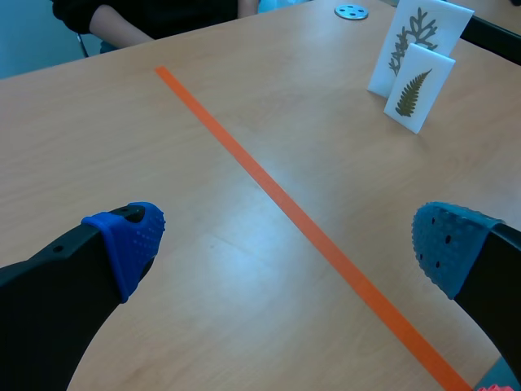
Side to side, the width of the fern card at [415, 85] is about 6.1 cm.
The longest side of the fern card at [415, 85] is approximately 10.2 cm.
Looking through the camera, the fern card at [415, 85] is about 43.6 cm away.
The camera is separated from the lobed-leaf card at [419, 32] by 43.6 cm.
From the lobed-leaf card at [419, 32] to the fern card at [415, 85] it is 7.5 cm.
